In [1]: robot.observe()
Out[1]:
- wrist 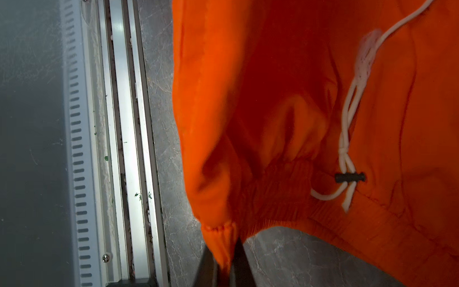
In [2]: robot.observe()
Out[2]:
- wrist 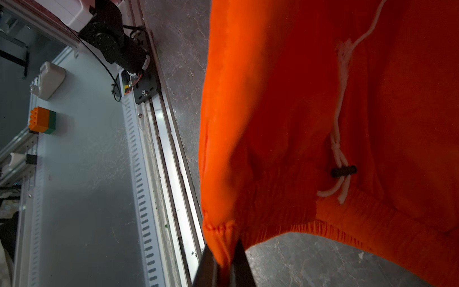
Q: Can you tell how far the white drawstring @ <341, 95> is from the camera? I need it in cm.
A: 21.4 centimeters.
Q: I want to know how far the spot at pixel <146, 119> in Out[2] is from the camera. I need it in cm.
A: 41.7 centimeters.
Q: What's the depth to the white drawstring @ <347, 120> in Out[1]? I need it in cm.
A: 19.9 centimeters.
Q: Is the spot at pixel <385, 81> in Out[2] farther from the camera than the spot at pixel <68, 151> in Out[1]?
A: No.
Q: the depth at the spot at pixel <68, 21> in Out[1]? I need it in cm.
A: 28.1 centimeters.
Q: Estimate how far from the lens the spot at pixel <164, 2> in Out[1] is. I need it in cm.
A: 26.0 centimeters.
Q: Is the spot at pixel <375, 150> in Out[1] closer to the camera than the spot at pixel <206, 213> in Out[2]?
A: No.
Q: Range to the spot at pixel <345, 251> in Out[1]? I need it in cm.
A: 21.2 centimeters.
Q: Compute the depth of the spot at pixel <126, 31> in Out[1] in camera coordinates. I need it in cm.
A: 26.7 centimeters.
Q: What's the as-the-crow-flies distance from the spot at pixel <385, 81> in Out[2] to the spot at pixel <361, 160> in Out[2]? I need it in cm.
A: 8.4 centimeters.
